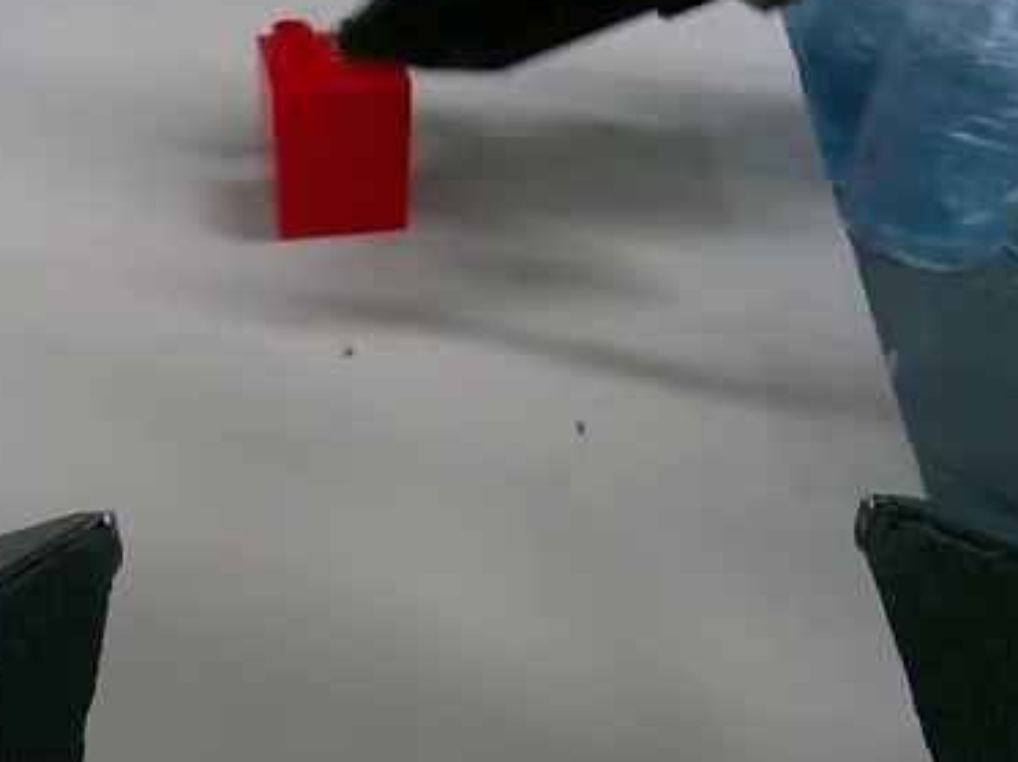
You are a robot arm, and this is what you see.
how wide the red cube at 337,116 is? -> 3.1 centimetres, roughly.
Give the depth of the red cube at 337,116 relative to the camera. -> It's 23.0 centimetres away.
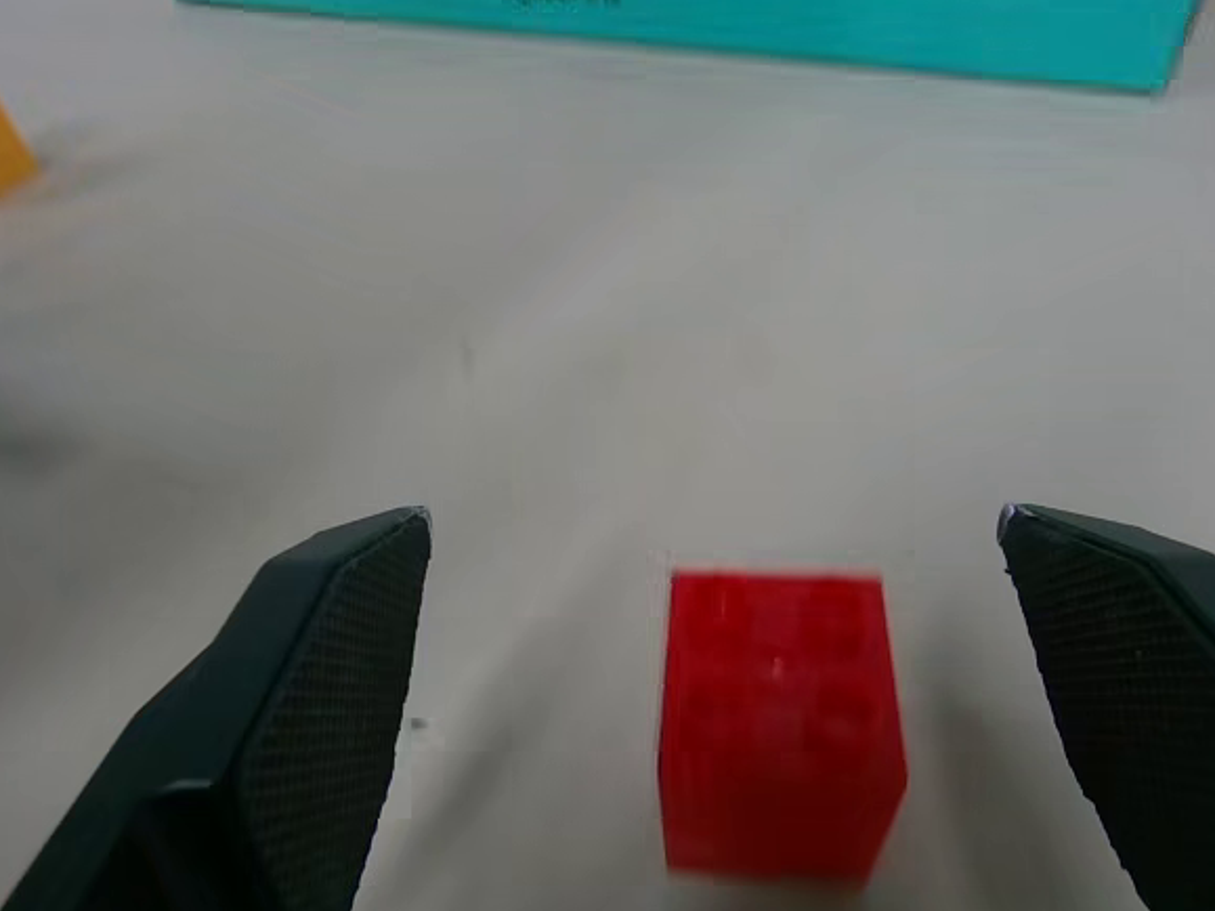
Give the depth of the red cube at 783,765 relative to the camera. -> It's 9.9 centimetres away.
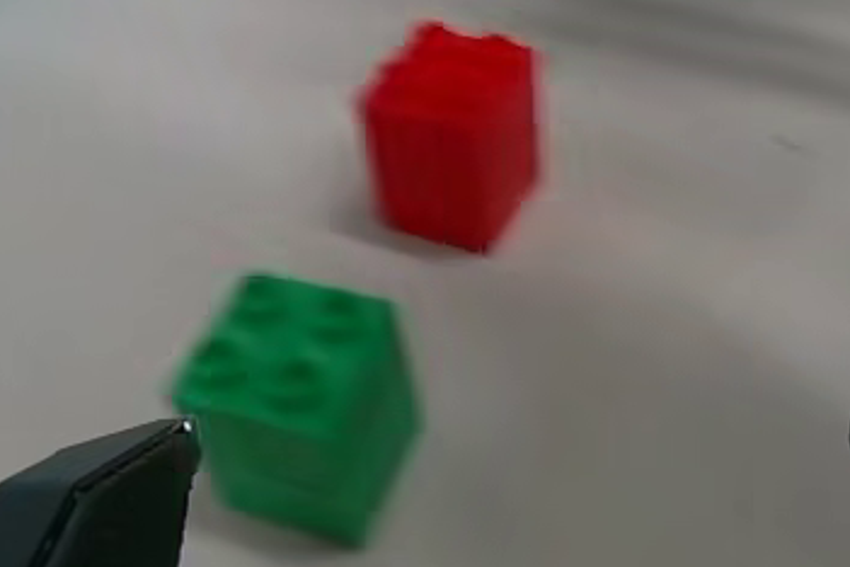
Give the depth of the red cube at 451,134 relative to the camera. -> It's 20.0 centimetres away.
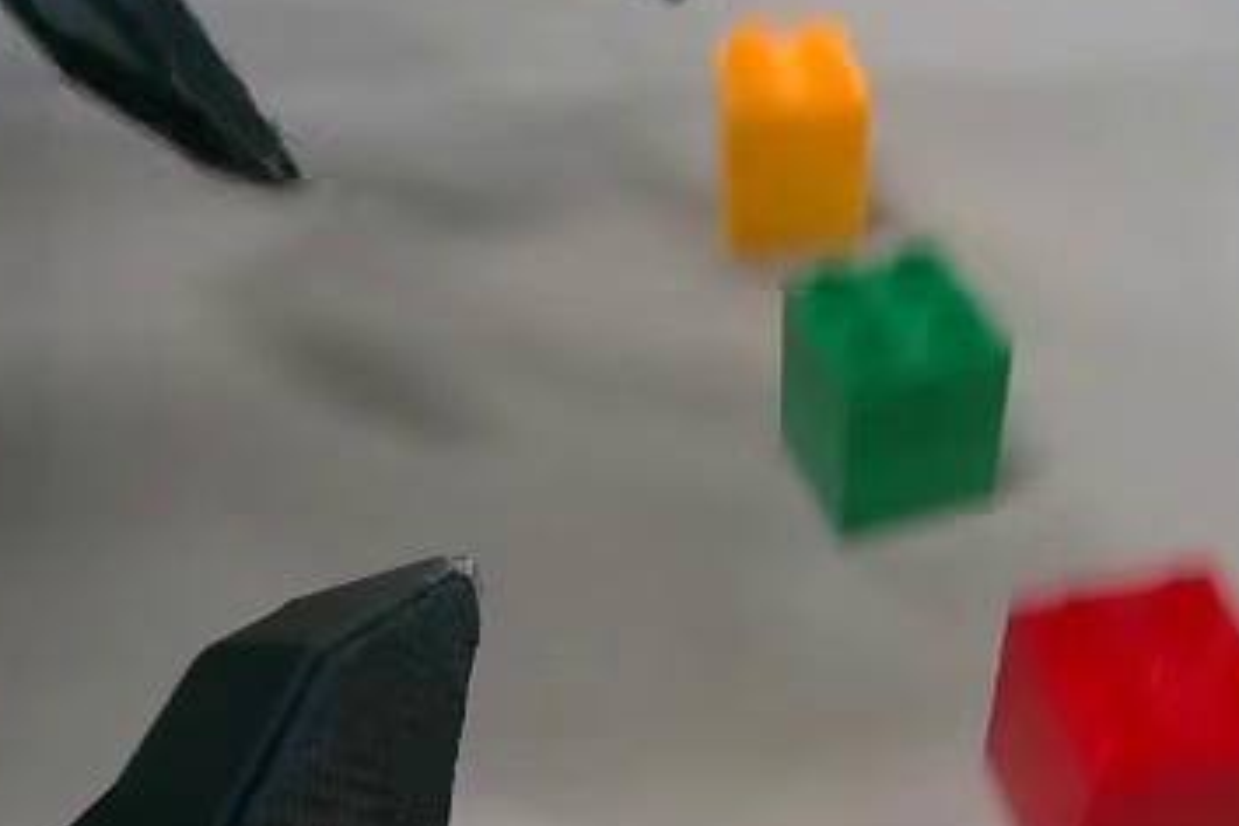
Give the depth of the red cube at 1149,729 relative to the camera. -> It's 16.6 centimetres away.
